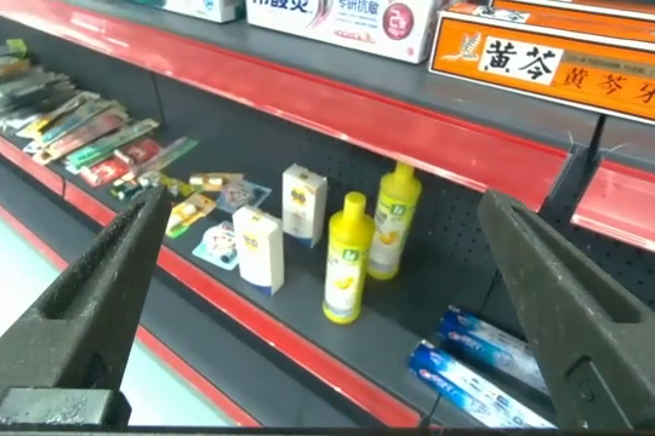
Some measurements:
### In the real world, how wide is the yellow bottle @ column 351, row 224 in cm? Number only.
5.1

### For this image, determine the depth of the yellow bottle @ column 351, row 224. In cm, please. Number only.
50.4

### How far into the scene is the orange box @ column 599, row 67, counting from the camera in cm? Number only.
26.2

